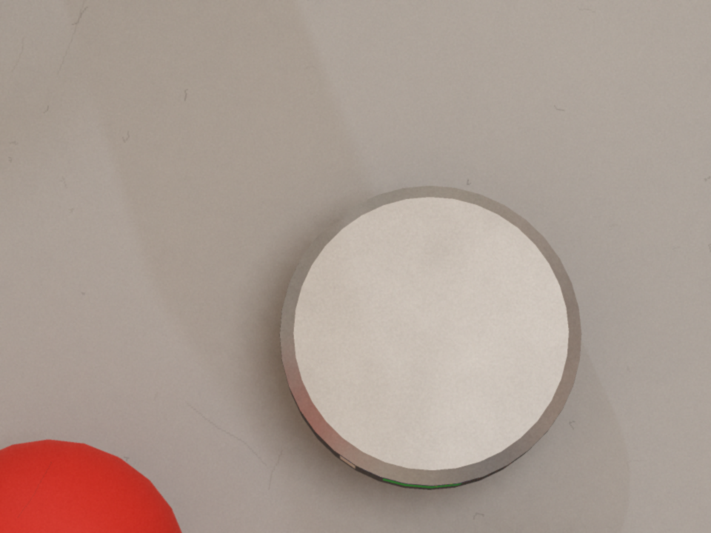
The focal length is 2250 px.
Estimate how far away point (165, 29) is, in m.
0.678
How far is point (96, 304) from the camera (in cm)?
66.6
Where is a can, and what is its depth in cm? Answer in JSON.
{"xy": [429, 337], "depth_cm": 62.9}
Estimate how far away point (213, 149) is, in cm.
67.3
